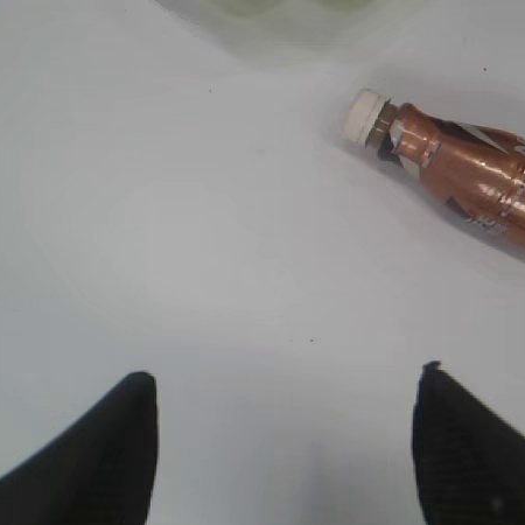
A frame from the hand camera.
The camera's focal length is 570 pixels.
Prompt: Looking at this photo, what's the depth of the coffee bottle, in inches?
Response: 13.1

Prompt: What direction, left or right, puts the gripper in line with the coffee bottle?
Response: right

